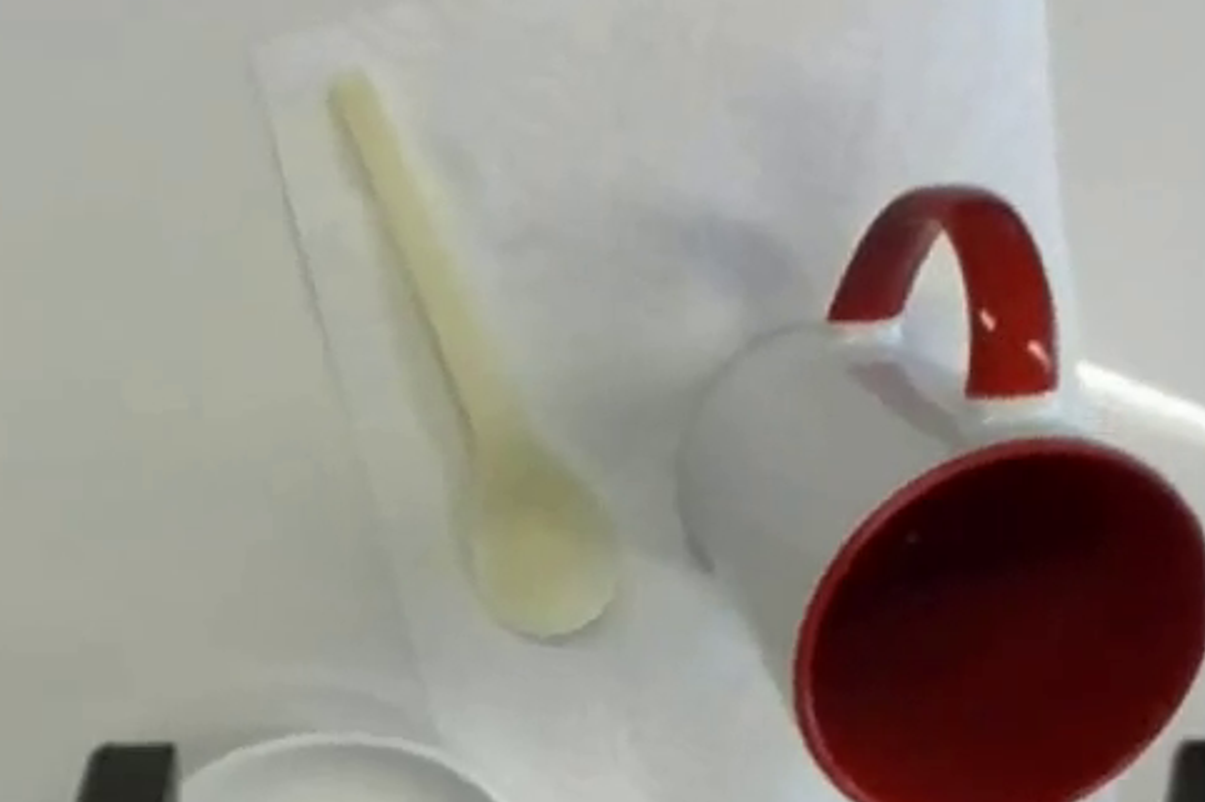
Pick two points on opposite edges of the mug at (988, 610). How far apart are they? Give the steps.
Physical size: about 12.4 cm
Edges: (820, 322), (1093, 790)
Apparent size = sqrt((1093 - 820)^2 + (790 - 322)^2) = 542 px
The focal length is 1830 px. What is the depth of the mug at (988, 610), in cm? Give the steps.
Depth = focal length * physical size / apparent size = 1830 * 12.4 / 542 = 41.9 cm
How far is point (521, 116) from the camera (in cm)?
41.9
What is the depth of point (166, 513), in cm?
45.0
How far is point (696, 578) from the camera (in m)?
0.474
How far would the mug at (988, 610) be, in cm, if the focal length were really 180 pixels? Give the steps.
Depth = focal length * physical size / apparent size = 180 * 12.4 / 542 = 4.1 cm
